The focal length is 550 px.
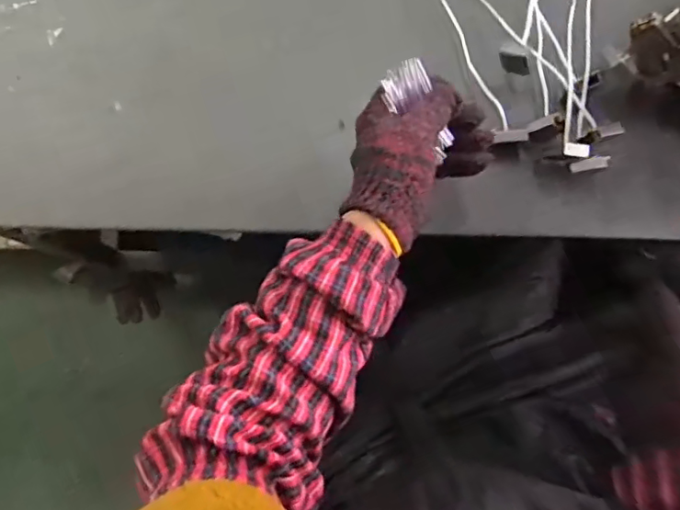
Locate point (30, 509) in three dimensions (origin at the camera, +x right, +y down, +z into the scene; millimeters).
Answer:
(-685, 563, 1259)

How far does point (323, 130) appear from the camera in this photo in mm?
553

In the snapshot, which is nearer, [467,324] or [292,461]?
[292,461]

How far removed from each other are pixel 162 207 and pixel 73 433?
0.89 m

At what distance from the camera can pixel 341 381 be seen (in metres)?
0.37

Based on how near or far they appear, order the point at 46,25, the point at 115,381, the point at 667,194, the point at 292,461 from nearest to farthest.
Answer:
the point at 292,461
the point at 667,194
the point at 46,25
the point at 115,381

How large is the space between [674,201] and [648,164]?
0.145 ft

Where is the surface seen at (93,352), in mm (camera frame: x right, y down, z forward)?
(-544, 214, 1236)

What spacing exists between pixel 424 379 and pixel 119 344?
0.88 m

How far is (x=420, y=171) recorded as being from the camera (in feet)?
1.29

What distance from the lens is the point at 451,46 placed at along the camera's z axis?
0.54m

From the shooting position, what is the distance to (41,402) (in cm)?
125.2

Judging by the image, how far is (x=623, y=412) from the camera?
17.91 inches

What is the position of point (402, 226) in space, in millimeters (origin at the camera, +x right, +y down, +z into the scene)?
(45, -21, 396)

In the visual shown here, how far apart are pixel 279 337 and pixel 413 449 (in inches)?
7.19

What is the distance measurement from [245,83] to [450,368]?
368 millimetres

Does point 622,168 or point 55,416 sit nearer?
point 622,168

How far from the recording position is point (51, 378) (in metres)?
1.24

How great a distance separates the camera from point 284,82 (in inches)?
21.54

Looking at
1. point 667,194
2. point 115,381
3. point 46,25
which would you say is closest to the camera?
point 667,194

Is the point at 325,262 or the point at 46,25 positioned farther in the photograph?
the point at 46,25

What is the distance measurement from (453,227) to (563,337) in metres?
0.18

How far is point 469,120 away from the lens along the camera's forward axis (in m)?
0.45
